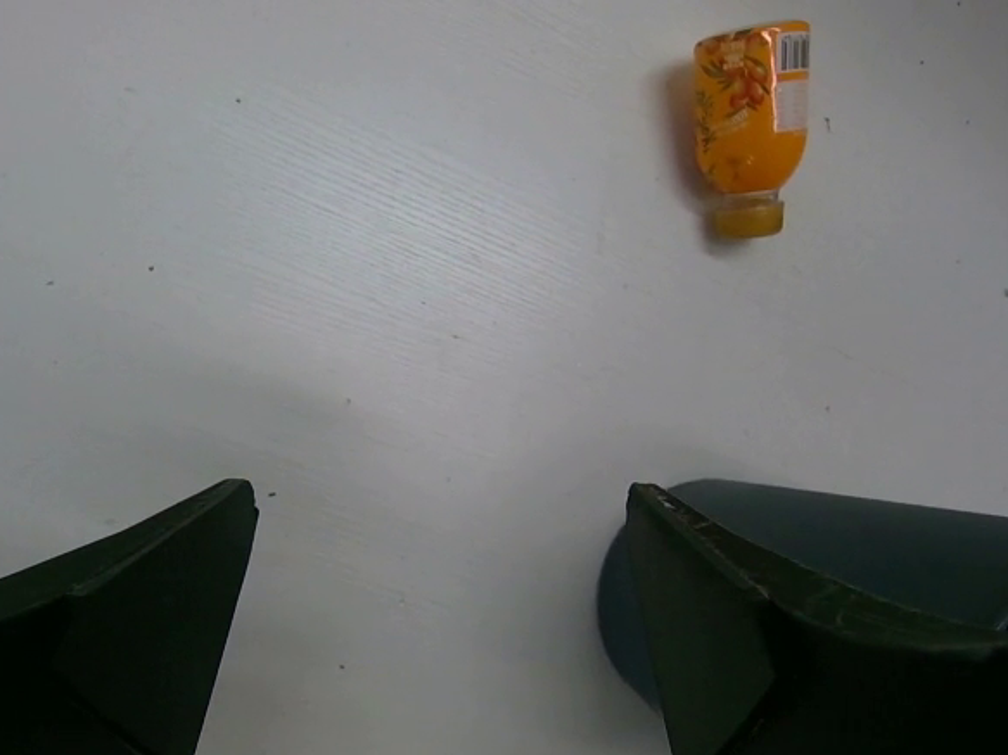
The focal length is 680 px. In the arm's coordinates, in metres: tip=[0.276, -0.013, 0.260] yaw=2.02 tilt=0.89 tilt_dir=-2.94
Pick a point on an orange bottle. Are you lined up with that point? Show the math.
Orange bottle: pixel (752, 69)
Where the gripper would land, going straight down: (328, 437)
Error right in the image ≈ 0.226 m
Error up in the image ≈ 0.207 m
Image right, in the arm's axes = (cos(yaw), sin(yaw)) = (cos(2.02), sin(2.02)) = (-0.434, 0.901)
Image up, in the arm's axes = (-sin(yaw), cos(yaw)) = (-0.901, -0.434)
Move = error right × image right + error up × image up = 0.226 × (-0.434, 0.901) + 0.207 × (-0.901, -0.434) = (-0.285, 0.114) m
Goal = tip + move = (0.276, -0.013) + (-0.285, 0.114) = (-0.009, 0.101) m
Length of the move = √((-0.285)² + 0.114²) = 0.307 m
Lined up (within 0.02 m)? 0.307 ≥ 0.02, so no
